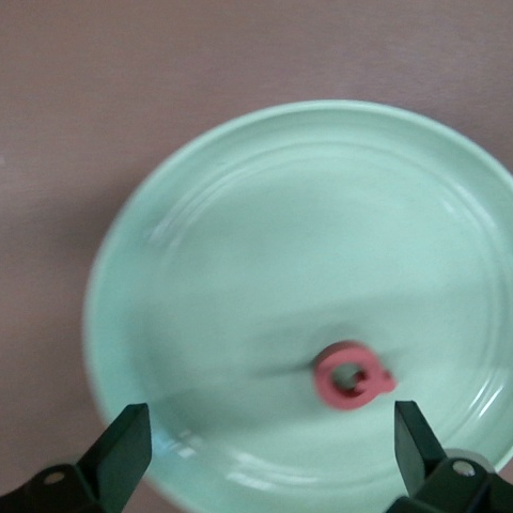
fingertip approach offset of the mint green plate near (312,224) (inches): 1.0
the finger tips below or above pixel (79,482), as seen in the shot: above
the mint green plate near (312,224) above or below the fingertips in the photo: above
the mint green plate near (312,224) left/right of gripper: right
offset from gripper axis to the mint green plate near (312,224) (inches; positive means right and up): (0.7, 2.8)
